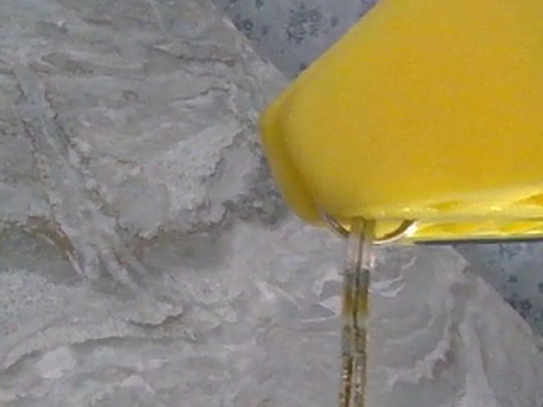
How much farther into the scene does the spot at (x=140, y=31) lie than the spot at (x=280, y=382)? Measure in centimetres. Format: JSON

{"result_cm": 19.7}

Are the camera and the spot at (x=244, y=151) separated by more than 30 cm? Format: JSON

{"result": true}

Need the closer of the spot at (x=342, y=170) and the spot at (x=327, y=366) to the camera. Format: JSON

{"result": "spot at (x=342, y=170)"}

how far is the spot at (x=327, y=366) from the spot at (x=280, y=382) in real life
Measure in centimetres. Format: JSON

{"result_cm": 4.8}

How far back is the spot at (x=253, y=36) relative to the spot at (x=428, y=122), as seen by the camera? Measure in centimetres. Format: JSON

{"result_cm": 75.0}

